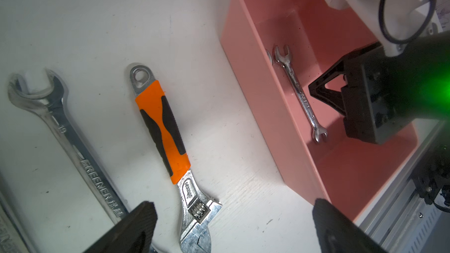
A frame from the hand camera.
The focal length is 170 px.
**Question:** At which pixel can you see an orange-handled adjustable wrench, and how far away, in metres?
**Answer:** (165, 126), 0.172 m

